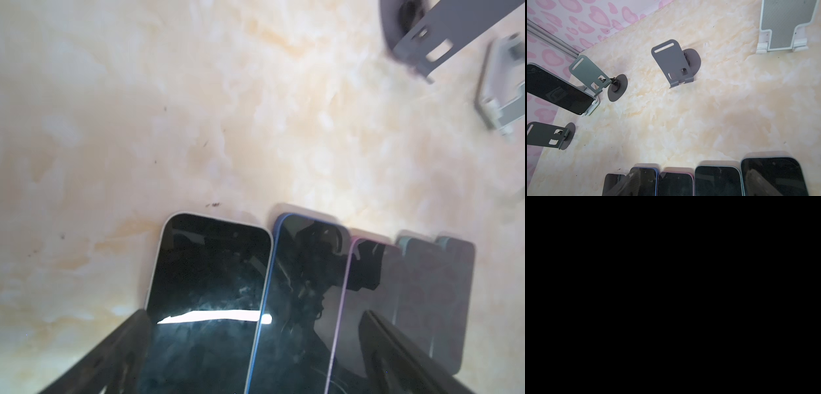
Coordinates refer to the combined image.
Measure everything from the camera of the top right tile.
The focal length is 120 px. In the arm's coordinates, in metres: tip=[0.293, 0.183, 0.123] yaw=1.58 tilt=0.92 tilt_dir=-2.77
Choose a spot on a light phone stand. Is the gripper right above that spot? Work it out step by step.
Light phone stand: at (593, 108)
Where the gripper would land: (719, 168)
Error right in the picture: about -0.383 m
Error up in the picture: about 0.155 m
Picture right, in the arm's axes = (cos(yaw), sin(yaw)) = (cos(1.58), sin(1.58)) = (-0.009, 1.000)
Picture up, in the arm's axes = (-sin(yaw), cos(yaw)) = (-1.000, -0.009)
Move = error right * picture right + error up * picture up = -0.383 * (-0.009, 1.000) + 0.155 * (-1.000, -0.009) = (-0.152, -0.384) m
New position = tip + move = (0.293, 0.183) + (-0.152, -0.384) = (0.141, -0.201) m
Length of the move = sqrt((-0.152)^2 + (-0.384)^2) = 0.413 m
Lined up (within 0.02 m)? 0.413 >= 0.02, so no
